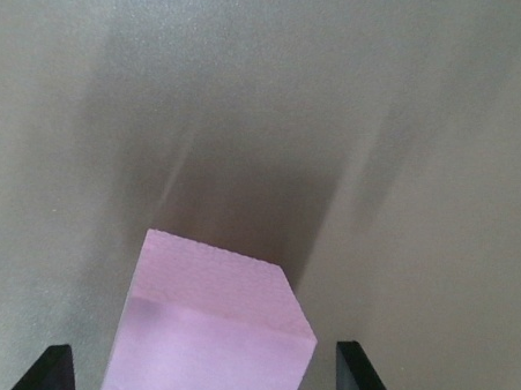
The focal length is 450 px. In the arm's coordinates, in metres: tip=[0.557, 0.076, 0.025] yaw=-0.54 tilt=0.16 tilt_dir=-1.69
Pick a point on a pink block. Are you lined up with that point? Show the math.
Pink block: pixel (214, 346)
Going straight down, the gripper lands at: (206, 348)
Offset right in the picture ≈ 0.002 m
Offset up in the picture ≈ 0.022 m
Picture right, in the arm's axes = (cos(yaw), sin(yaw)) = (cos(-0.54), sin(-0.54)) = (0.858, -0.514)
Picture up, in the arm's axes = (-sin(yaw), cos(yaw)) = (0.514, 0.858)
Move = offset right × picture right + offset up × picture up = 0.002 × (0.858, -0.514) + 0.022 × (0.514, 0.858) = (0.013, 0.018) m
Target = tip + move = (0.557, 0.076) + (0.013, 0.018) = (0.570, 0.094) m
Length of the move = √(0.013² + 0.018²) = 0.022 m
Lined up (within 0.02 m)? 0.022 ≥ 0.02, so no
